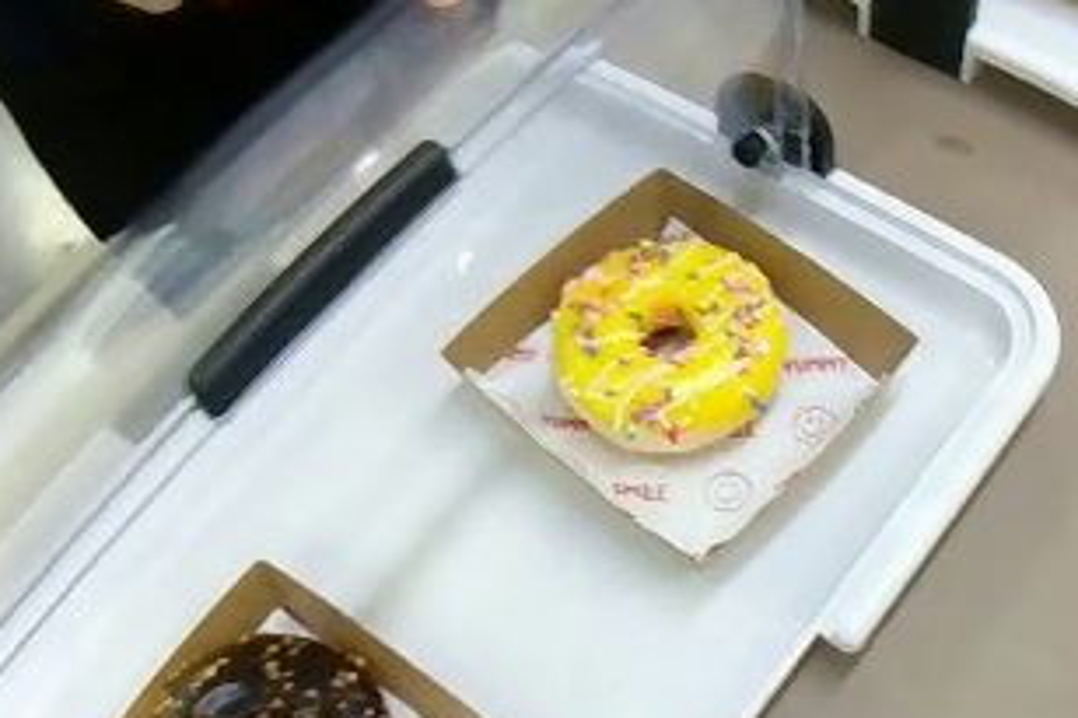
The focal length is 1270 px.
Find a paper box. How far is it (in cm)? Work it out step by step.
Pixel: (698, 499)
Edges: (556, 245), (810, 461)
Size in the image = √((810 - 556)² + (461 - 245)²) = 333 px
Physical size ≈ 13.8 cm
Distance = focal length · physical size / size in the image = 1270 · 13.8 / 333 = 52.6 cm
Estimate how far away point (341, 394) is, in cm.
52.0
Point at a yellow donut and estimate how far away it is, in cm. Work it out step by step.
Pixel: (673, 323)
Edges: (558, 344), (785, 344)
Size in the image = 785 - 558 = 227 px
Physical size ≈ 8.8 cm
Distance = focal length · physical size / size in the image = 1270 · 8.8 / 227 = 49.2 cm
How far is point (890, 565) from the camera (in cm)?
45.2
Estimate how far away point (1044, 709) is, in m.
0.45
